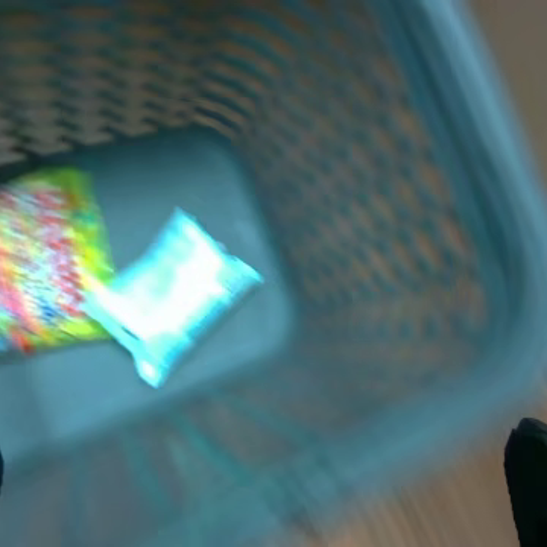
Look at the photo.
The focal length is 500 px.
Prompt: What lateral correction lines the TCP up with the white crinkled packet, in centimeters? Number only. Count left as positive.
Response: 6.5

Prompt: if the hand moves 50cm straight ahead, does it still fall short of the white crinkled packet
(yes/no)
Response: No.

